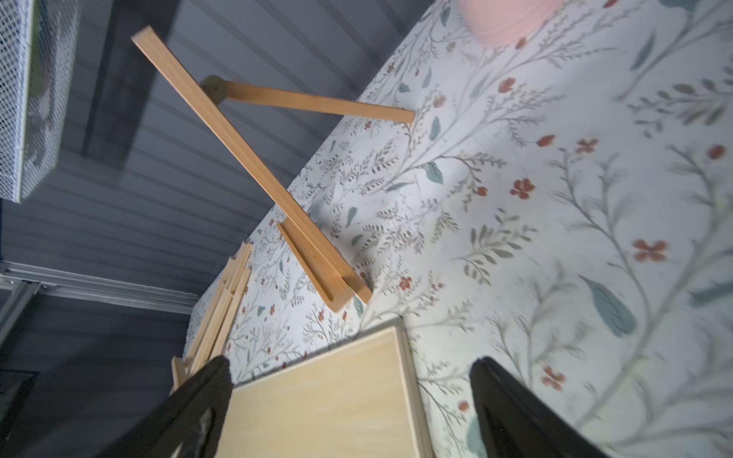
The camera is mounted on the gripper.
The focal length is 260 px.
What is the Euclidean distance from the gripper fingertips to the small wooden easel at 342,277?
approx 16.4 cm
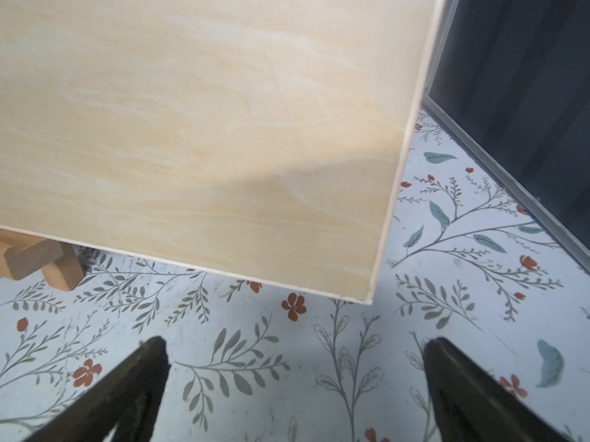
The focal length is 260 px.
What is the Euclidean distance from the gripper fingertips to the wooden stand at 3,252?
approx 17.0 cm
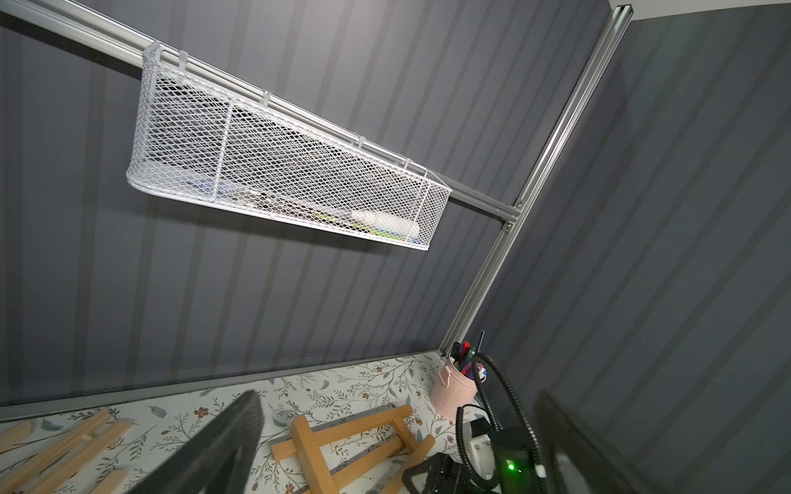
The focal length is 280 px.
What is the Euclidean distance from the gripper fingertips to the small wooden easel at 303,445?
approx 42.0 cm
